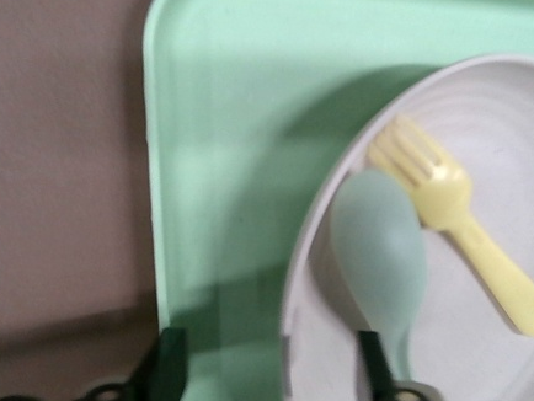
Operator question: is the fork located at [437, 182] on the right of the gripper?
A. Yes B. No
A.
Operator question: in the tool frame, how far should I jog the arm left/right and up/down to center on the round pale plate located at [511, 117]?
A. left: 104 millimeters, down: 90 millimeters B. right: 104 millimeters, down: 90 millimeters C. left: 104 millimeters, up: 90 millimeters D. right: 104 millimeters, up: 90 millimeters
D.
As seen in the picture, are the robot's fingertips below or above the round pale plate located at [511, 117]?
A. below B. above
A.
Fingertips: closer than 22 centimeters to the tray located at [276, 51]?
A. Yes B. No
A.
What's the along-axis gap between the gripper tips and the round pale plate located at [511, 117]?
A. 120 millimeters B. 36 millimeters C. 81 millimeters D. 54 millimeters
D.
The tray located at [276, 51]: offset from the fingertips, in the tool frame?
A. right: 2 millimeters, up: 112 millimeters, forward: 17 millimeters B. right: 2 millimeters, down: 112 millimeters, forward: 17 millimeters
A.
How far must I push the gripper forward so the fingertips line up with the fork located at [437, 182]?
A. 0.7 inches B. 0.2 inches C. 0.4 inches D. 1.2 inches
D.
